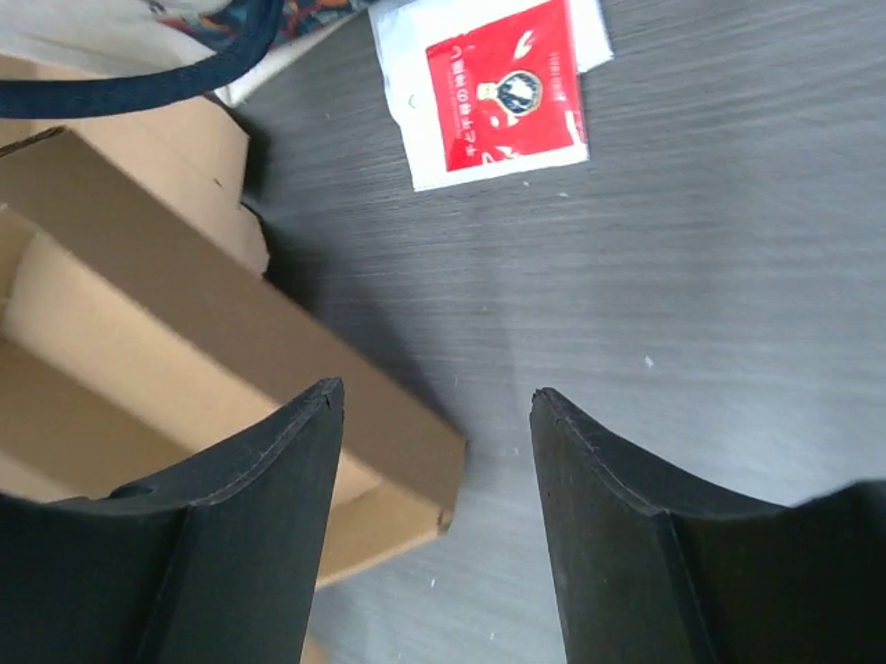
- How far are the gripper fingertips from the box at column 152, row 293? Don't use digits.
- fifteen centimetres
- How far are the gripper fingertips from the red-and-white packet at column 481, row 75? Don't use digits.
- twenty centimetres
